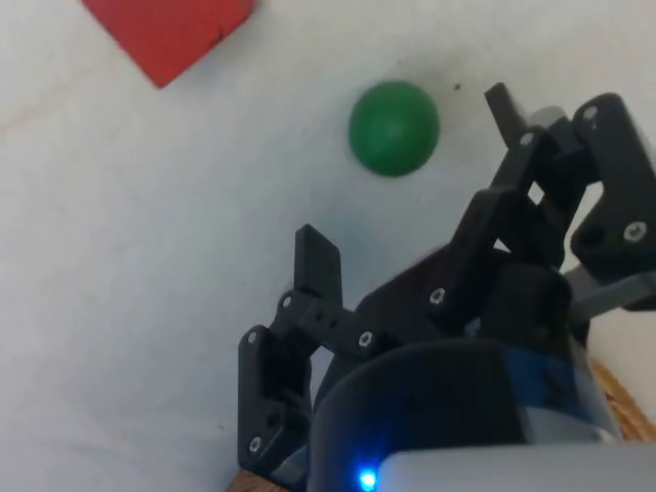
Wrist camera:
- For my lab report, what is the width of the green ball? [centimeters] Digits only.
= 4.1
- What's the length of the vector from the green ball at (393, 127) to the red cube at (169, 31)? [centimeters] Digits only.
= 10.0
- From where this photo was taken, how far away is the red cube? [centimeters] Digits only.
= 24.4
